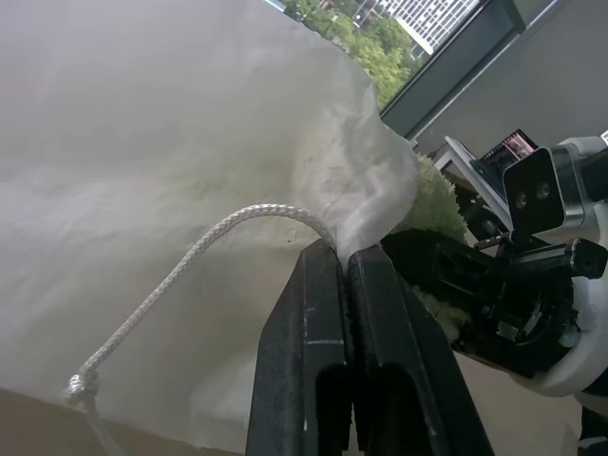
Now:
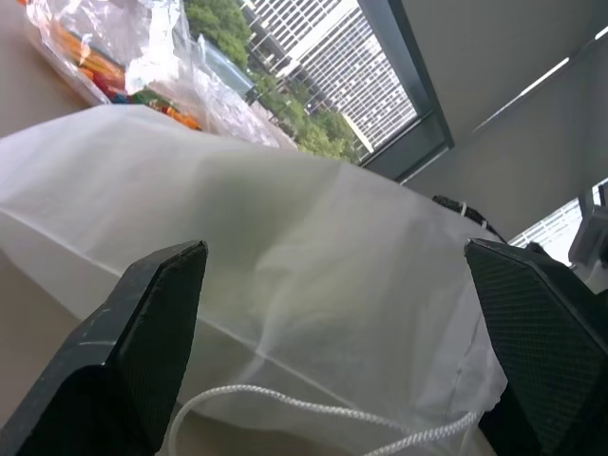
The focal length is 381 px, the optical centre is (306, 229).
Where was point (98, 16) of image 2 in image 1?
out of view
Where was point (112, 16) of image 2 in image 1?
out of view
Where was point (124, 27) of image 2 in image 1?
out of view
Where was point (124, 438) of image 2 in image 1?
on the gripper
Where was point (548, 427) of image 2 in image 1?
on the gripper
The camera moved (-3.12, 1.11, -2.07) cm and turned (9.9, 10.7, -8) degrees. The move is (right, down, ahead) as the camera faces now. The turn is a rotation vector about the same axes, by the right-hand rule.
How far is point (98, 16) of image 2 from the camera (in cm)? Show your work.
In image 1: out of view, so can't triangulate
Estimated depth ≈ 30.2 cm
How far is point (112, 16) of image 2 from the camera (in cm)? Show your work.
In image 1: out of view, so can't triangulate
Estimated depth ≈ 31.0 cm
